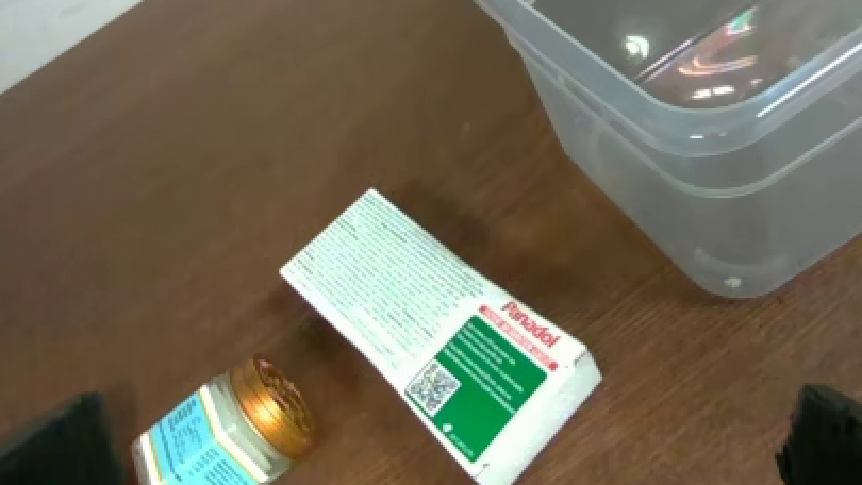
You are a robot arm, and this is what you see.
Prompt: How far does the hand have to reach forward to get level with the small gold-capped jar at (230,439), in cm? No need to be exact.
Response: 9 centimetres.

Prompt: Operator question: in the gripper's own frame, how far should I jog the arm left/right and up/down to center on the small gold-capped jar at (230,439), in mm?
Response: It's 73 millimetres left and 100 millimetres down.

